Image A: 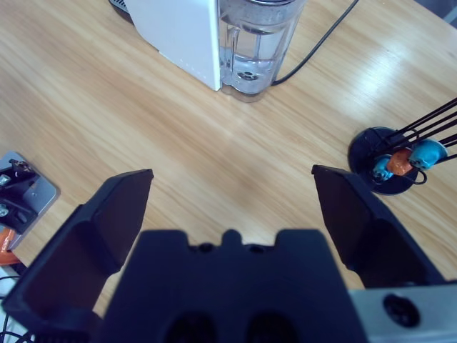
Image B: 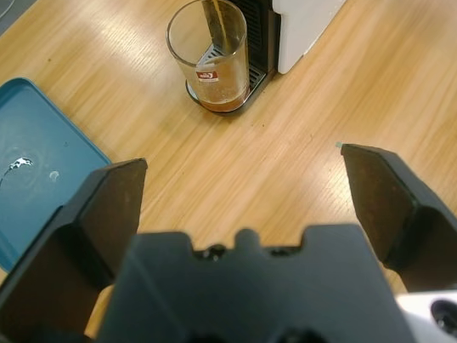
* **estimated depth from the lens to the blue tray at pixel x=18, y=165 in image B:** 341 millimeters
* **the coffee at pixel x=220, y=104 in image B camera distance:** 281 millimeters
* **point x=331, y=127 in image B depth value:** 299 millimeters
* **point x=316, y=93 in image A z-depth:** 359 millimeters
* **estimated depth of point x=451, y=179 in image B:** 263 millimeters
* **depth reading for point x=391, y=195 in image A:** 328 millimeters
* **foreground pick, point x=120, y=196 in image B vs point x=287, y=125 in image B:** Point x=120, y=196 in image B
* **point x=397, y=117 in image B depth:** 291 millimeters
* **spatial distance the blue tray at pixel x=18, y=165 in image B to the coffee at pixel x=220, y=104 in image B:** 277 millimeters
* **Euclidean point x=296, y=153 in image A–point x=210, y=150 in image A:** 136 millimeters
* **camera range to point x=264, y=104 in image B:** 320 millimeters
